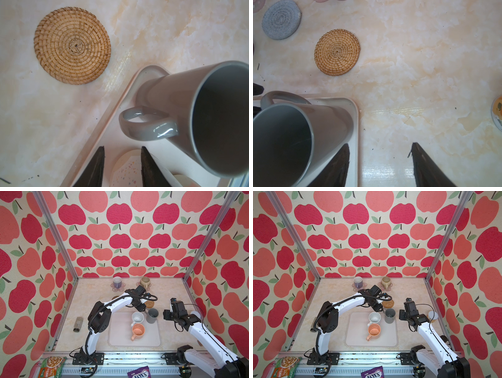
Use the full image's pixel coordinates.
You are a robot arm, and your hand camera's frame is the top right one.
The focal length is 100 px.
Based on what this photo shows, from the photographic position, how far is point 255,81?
258 mm

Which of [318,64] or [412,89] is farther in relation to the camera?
[318,64]

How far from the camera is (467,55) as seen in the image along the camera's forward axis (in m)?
0.212

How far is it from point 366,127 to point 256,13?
0.417 m

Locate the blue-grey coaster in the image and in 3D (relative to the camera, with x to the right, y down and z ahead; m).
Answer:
(281, 21), at (-0.246, -0.171, 0.268)

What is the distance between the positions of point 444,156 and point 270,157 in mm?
256

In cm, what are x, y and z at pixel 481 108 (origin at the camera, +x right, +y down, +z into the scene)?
(19.9, 2.6, 19.5)

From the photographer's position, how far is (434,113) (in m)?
0.204

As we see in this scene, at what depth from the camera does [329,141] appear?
0.130 m

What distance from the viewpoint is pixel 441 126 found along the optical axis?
20.0 centimetres

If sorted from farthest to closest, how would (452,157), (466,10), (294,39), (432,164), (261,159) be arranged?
(294,39), (466,10), (452,157), (261,159), (432,164)

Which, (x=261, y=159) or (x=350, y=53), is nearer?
(x=261, y=159)

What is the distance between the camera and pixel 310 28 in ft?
0.863

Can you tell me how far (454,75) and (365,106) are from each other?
19.2 centimetres

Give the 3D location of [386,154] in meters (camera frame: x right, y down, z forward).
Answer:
(0.018, 0.107, 0.204)

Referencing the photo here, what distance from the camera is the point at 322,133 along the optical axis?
0.117 meters

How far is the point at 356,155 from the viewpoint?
0.671ft

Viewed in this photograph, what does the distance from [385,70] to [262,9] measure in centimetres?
38.2
